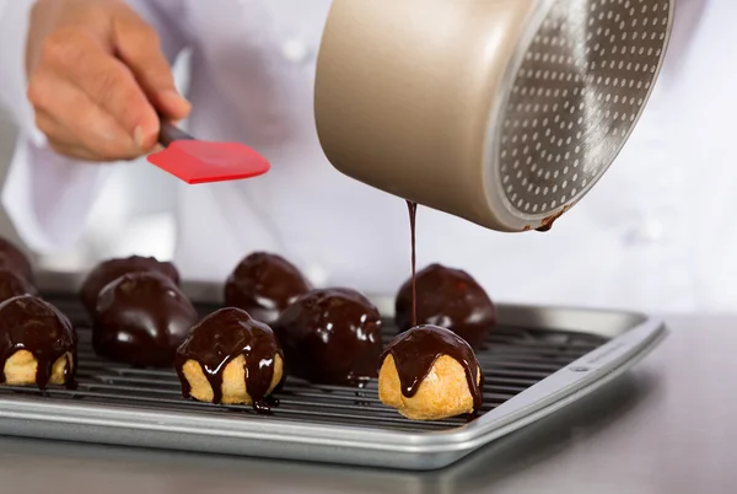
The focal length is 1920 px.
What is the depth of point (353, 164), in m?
0.973
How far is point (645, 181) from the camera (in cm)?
141.9
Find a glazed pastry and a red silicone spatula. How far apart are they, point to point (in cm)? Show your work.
Glazed pastry: at (331, 337), depth ≈ 111.0 cm
Red silicone spatula: at (205, 157), depth ≈ 112.9 cm
Offset in the image plane ≈ 12.8 cm
Depth offset = 112.9 - 111.0 = 1.9 cm
Total distance = √(offset in the image plane² + depth offset²) = √(12.8² + 1.9²) = 12.9 cm
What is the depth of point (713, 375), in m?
1.157
